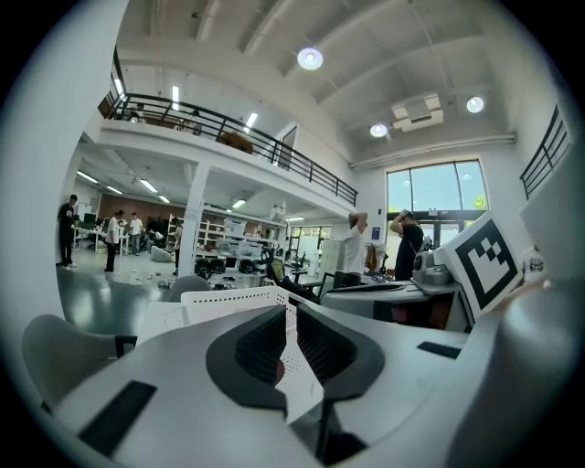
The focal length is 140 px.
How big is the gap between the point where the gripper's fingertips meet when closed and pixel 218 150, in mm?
3010

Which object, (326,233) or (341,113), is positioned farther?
(326,233)

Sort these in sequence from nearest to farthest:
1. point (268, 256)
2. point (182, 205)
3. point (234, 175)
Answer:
point (268, 256) < point (234, 175) < point (182, 205)

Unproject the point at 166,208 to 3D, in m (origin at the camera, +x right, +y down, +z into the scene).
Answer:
(-6.160, -1.312, 5.394)

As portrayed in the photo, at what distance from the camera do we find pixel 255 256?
2916mm

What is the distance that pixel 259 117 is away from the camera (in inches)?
164.69

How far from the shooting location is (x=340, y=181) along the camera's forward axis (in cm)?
466.1

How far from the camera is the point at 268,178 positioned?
2933 mm

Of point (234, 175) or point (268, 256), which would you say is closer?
point (268, 256)

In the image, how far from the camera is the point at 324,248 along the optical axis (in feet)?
18.675

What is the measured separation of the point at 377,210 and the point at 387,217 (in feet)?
1.439

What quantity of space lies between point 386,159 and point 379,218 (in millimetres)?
2194

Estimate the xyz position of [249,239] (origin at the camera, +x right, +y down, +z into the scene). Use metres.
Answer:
(-0.892, 0.078, 2.827)

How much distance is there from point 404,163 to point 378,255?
11.718 ft

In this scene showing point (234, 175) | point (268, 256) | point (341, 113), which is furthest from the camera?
point (341, 113)

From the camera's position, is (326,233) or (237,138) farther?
(326,233)

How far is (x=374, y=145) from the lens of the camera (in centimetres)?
469.9

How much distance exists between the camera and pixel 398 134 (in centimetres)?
364.3

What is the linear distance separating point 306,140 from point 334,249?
13.451ft

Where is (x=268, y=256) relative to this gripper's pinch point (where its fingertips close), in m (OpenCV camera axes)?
(-0.292, 0.205, 1.552)

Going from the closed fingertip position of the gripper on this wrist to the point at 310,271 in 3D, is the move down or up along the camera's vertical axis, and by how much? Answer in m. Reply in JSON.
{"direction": "down", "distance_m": 1.686}

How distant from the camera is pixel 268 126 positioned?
455.6cm

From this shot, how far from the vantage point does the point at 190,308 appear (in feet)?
1.095

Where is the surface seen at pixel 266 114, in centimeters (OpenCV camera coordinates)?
(-91.2, -440.3, 404.1)

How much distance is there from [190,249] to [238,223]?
1.030 meters

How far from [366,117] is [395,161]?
6.412ft

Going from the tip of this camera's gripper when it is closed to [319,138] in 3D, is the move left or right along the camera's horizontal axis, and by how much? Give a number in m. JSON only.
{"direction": "right", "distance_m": 0.963}
